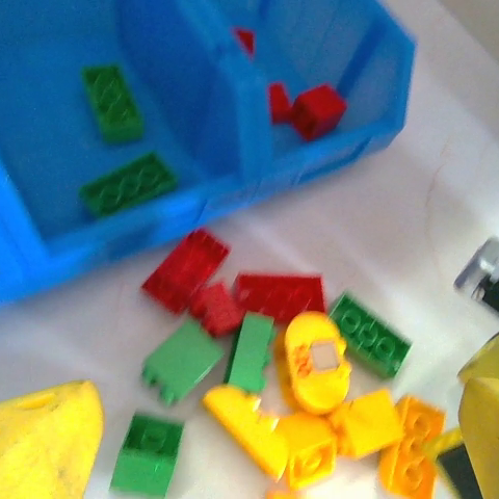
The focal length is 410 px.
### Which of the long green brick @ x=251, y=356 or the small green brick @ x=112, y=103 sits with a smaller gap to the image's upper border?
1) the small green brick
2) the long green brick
1) the small green brick

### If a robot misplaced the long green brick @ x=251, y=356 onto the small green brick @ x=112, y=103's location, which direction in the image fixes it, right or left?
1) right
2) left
1) right

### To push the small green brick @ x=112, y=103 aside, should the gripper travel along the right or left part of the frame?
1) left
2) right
1) left

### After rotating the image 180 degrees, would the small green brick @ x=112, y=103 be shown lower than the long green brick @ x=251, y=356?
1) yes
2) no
1) yes

